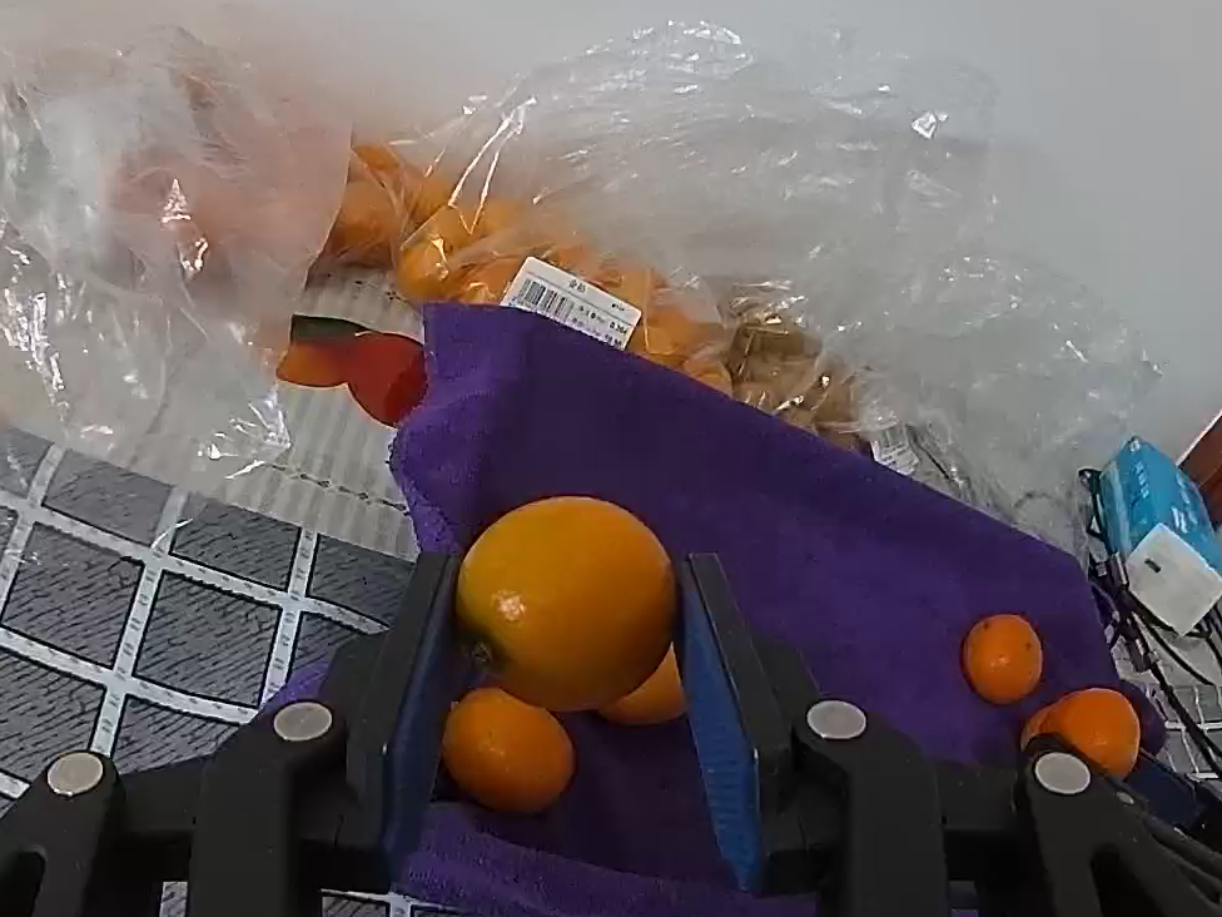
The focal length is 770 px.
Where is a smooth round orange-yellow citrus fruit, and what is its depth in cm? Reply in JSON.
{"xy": [567, 591], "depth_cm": 10.4}
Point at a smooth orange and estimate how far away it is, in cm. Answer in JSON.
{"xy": [999, 654], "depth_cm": 27.8}
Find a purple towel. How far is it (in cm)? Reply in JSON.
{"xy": [845, 558], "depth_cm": 32.0}
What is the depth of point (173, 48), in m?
0.263
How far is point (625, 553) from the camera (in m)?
0.110
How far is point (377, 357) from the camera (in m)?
0.307
